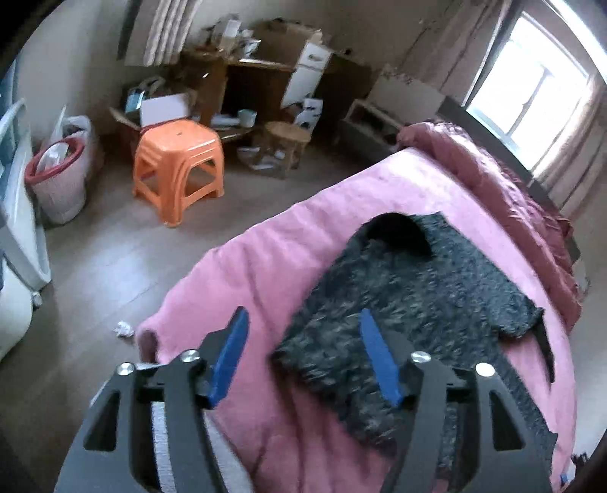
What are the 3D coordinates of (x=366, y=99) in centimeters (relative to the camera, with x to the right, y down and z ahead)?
(54.5, -131.9, 161.5)

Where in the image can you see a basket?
(60, 178)

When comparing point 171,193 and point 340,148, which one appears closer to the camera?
point 171,193

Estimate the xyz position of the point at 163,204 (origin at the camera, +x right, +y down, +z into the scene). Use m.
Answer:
(-0.479, -0.175, 0.693)

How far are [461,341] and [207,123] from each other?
114.2cm

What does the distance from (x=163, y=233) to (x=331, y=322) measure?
2.511 ft

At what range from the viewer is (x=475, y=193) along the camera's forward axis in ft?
2.941

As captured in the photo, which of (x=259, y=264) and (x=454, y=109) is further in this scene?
(x=454, y=109)

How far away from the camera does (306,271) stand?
0.239 meters

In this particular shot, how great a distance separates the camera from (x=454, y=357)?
0.204m

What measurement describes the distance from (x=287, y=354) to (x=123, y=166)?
1.204 m

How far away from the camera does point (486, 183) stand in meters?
0.852

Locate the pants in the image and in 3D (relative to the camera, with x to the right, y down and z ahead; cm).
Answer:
[414, 315], at (12.1, 6.5, 22.8)

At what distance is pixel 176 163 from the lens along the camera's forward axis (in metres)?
0.597

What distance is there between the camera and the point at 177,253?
712mm

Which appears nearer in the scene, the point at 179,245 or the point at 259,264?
the point at 259,264

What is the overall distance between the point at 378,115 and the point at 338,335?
178.9 cm

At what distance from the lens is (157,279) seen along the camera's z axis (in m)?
0.629

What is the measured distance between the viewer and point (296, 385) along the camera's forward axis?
0.161 metres

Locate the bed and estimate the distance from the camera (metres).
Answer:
[272, 273], 0.222 metres
